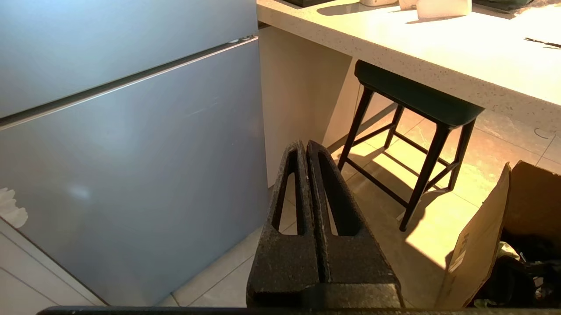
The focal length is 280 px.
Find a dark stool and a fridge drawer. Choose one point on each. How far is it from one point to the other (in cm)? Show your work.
Dark stool: pixel (452, 113), depth ~ 81.1 cm
Fridge drawer: pixel (133, 172), depth ~ 65.6 cm
Offset across the image ~ 86.8 cm
Depth offset = 81.1 - 65.6 = 15.5 cm
Straight-line distance = sqrt(offset across the image**2 + depth offset**2) = sqrt(86.8**2 + 15.5**2) = 88.2 cm
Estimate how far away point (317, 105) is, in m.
1.268
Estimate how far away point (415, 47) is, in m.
0.515
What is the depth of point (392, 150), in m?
1.676
